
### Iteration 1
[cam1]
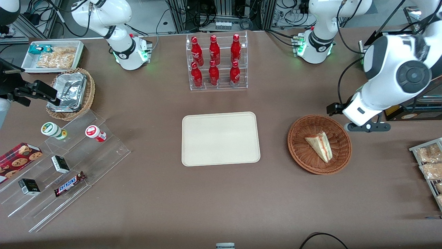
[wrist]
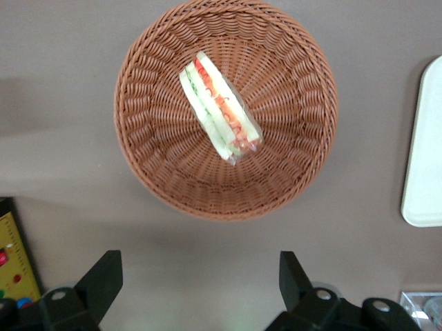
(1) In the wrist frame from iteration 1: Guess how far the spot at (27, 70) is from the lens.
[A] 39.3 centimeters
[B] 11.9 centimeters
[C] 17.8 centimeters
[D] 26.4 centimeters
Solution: A

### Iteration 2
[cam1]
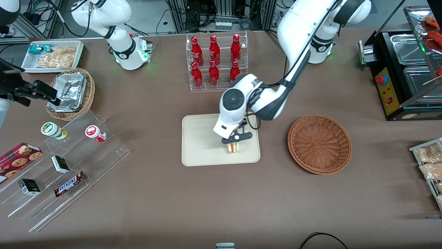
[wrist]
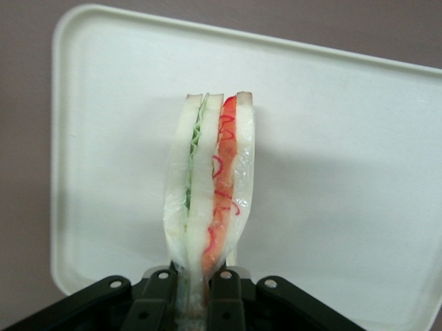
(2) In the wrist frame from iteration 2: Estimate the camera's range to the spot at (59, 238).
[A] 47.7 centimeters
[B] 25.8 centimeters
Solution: B
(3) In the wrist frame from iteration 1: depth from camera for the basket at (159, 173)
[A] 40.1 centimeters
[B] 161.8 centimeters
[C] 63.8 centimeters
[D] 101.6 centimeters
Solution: A
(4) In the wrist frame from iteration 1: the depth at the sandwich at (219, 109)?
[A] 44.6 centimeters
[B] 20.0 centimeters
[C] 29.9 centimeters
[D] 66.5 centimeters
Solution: C
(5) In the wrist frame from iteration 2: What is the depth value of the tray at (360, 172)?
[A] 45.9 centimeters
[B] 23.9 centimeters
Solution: B
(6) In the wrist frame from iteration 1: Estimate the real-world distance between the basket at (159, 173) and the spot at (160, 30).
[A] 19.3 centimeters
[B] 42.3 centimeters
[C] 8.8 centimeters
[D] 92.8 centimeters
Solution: A
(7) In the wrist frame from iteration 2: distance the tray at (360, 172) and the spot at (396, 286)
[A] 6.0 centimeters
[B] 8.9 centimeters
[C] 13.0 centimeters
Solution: C
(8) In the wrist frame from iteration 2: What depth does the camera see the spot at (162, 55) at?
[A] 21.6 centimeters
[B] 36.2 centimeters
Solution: A
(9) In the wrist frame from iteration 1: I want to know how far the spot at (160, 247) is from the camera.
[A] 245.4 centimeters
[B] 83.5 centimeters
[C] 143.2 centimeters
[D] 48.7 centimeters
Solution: D
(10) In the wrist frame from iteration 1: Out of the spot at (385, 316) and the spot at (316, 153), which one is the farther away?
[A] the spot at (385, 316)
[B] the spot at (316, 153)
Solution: B
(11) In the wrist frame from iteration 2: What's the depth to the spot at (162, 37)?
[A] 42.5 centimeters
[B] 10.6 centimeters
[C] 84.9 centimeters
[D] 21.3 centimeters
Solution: D
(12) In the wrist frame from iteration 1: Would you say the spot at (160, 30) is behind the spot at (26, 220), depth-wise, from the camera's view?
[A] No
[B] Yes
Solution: A
